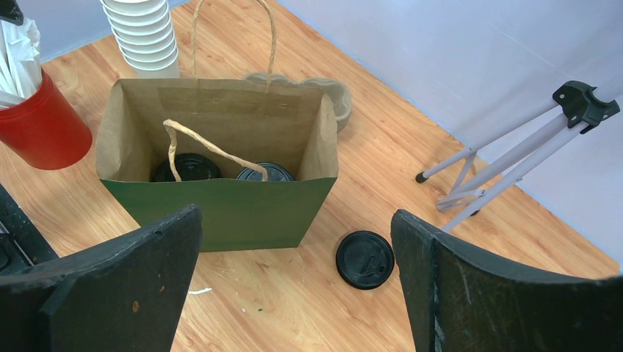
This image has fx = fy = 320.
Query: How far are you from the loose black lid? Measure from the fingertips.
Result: 0.401 m
